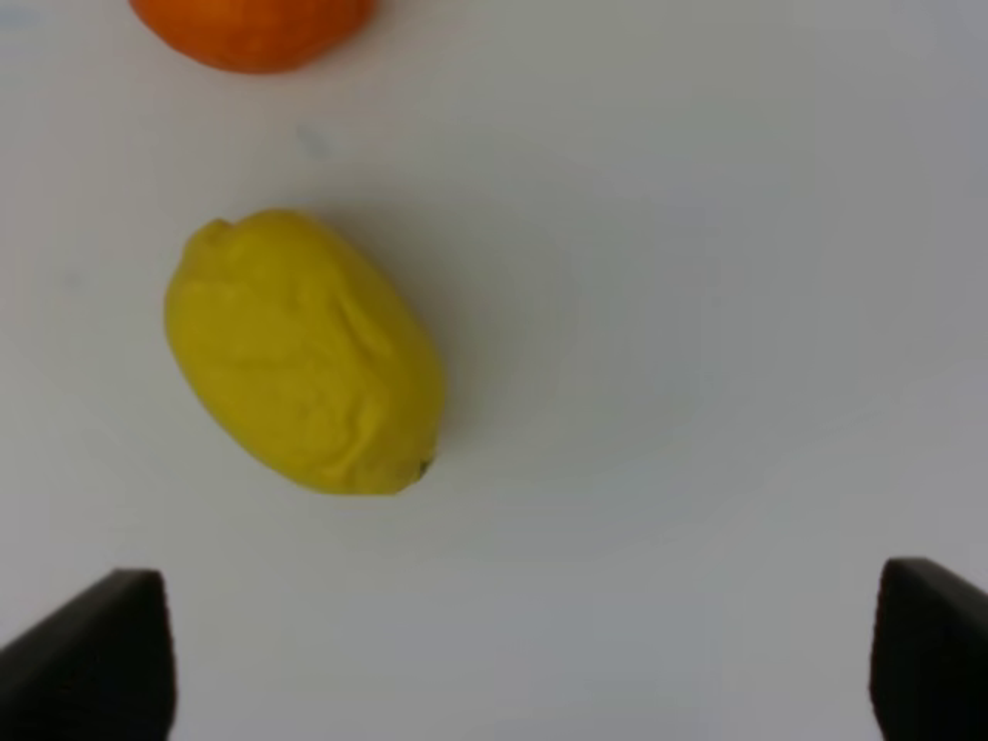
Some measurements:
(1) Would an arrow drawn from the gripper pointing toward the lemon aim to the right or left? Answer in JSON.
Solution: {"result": "left"}
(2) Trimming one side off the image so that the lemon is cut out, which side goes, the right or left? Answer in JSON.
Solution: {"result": "left"}
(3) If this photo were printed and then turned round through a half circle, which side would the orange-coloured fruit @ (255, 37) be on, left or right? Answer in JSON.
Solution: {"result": "right"}
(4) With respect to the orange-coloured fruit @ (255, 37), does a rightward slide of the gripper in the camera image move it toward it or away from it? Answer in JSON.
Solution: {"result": "away from it"}
